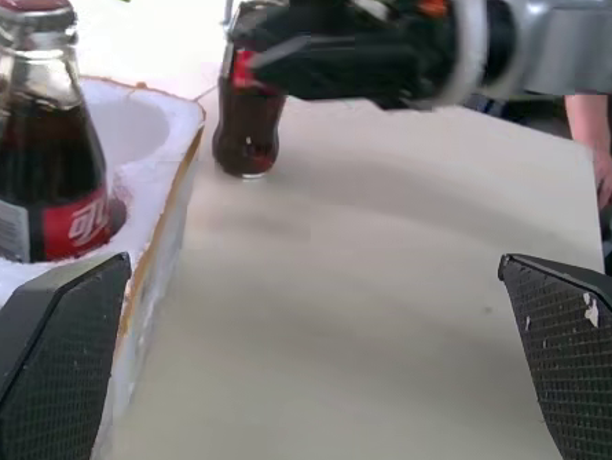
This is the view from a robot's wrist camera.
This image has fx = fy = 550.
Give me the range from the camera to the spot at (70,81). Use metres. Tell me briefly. In camera coordinates, the spot at (70,81) has a depth of 0.196 m.
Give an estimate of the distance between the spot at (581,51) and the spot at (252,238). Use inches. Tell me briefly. From the spot at (581,51) to the spot at (252,238) it is 9.0 in.
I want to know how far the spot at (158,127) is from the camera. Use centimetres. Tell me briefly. Looking through the camera, the spot at (158,127) is about 29.3 cm away.
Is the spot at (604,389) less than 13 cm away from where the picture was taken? yes
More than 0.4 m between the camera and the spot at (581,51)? no
